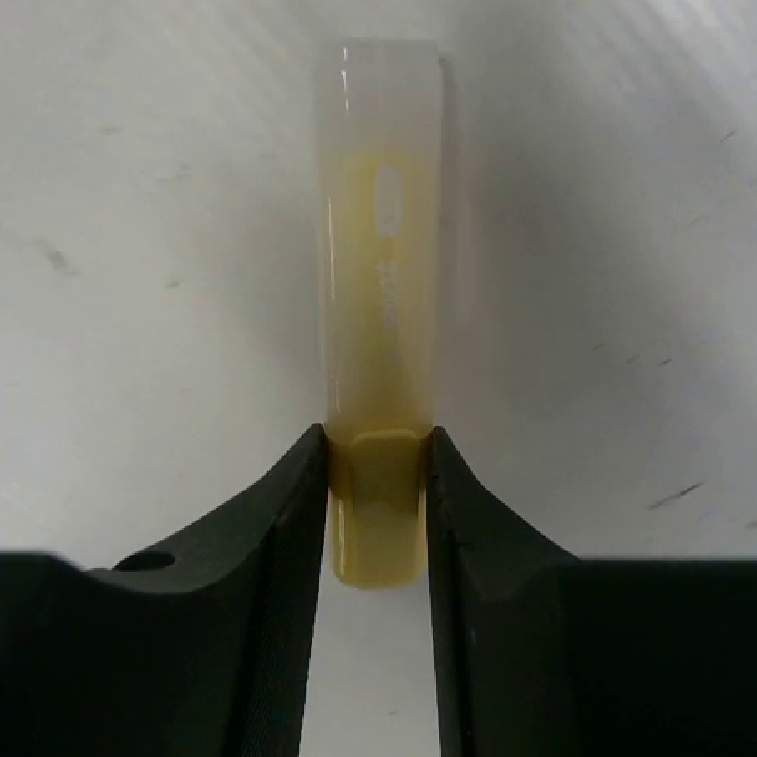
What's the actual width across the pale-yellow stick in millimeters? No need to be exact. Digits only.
25
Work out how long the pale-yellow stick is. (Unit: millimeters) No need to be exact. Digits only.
118
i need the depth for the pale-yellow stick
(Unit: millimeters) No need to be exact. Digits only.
136
